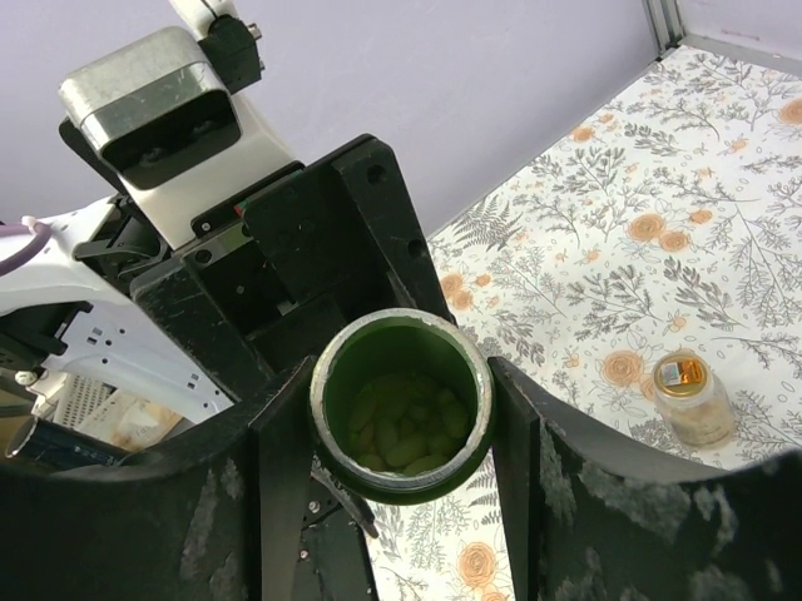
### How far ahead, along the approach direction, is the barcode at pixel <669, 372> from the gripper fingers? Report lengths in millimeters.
Approximately 115 millimeters

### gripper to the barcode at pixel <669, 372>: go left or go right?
Right

